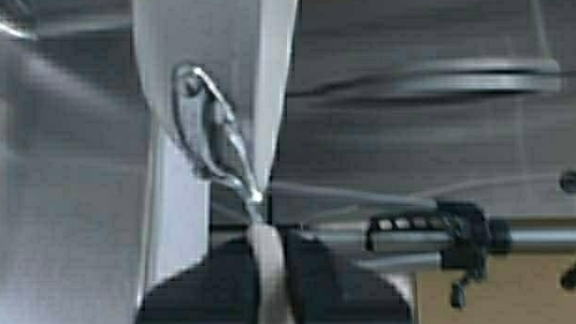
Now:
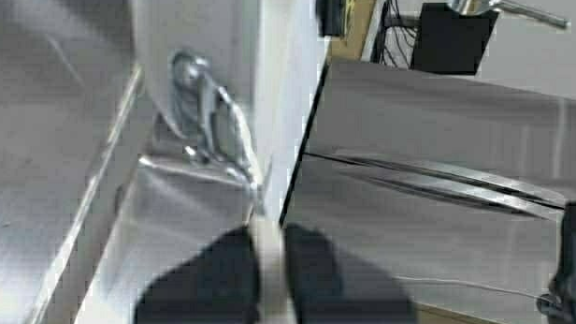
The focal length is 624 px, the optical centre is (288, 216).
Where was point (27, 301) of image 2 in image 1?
out of view
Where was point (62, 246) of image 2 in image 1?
out of view
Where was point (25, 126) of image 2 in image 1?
out of view
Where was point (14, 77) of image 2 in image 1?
out of view
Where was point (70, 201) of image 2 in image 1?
out of view
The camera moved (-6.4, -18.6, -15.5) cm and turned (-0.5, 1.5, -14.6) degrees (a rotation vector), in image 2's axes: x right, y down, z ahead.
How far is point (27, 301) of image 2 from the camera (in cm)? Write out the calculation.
Match in image 1: out of view, so can't triangulate
Depth by eye ≈ 33.6 cm
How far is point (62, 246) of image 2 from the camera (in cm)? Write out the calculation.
Match in image 1: out of view, so can't triangulate
Depth by eye ≈ 35.7 cm
